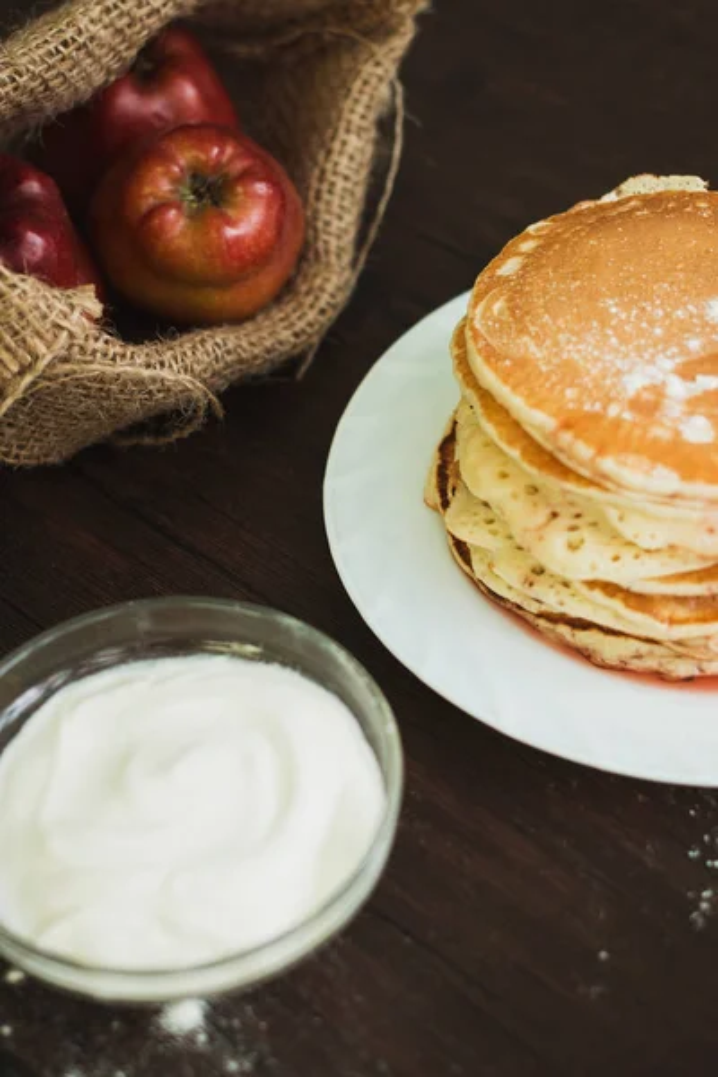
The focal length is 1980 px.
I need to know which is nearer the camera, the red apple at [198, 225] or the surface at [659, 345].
Closer: the surface at [659, 345]
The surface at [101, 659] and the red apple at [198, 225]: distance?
Looks like 170 millimetres.
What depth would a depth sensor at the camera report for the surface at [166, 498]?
Roughly 674 millimetres from the viewpoint.
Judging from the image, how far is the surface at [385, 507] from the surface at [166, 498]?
Best guess: 84 millimetres.
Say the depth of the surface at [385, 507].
Roughly 634 millimetres.
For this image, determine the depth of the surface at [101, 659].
584 millimetres.
